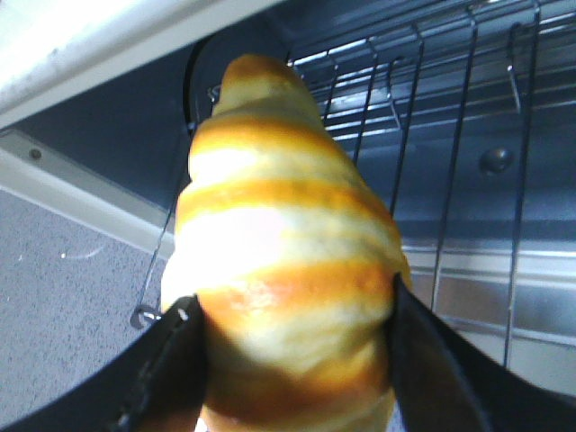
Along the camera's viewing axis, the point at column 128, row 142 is 263 millimeters out.
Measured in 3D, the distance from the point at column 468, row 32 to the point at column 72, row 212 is 249 millimeters.
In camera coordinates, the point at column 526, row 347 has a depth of 164 millimeters.
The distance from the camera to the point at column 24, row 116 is 130 millimeters.
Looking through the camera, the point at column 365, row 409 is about 103 millimeters away.
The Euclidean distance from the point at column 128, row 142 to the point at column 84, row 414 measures 218 millimeters.
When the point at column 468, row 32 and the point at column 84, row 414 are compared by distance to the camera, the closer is the point at column 84, row 414.
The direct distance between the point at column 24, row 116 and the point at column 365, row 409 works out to 122 millimeters.
